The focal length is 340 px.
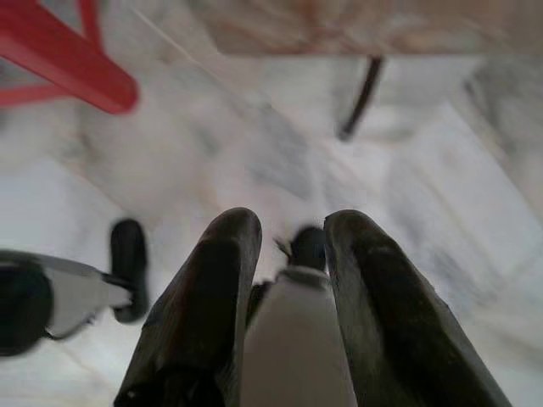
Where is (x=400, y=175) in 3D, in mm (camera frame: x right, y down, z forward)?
(242, -43, 625)

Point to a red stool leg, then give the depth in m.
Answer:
[69,59], 0.486 m

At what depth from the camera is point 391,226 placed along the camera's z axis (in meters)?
0.63

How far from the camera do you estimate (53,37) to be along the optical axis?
1.500 feet

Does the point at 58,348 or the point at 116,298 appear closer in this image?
the point at 116,298

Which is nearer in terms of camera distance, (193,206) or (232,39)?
(232,39)

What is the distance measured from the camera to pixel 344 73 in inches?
24.71

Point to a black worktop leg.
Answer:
[361,97]

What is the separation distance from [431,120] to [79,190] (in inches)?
27.10

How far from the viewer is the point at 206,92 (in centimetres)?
65.1

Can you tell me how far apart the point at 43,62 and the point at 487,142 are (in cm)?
72.7

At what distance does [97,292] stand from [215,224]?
430 millimetres

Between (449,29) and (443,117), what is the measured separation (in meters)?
0.33

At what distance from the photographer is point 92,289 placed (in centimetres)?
43.0

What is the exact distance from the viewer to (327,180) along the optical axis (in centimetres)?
63.4

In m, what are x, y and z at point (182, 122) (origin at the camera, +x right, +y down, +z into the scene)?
(-0.169, -0.147, 0.654)

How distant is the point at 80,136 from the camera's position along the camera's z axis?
66.5 centimetres

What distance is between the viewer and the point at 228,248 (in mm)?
70

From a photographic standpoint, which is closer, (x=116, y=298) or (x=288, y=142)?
(x=116, y=298)
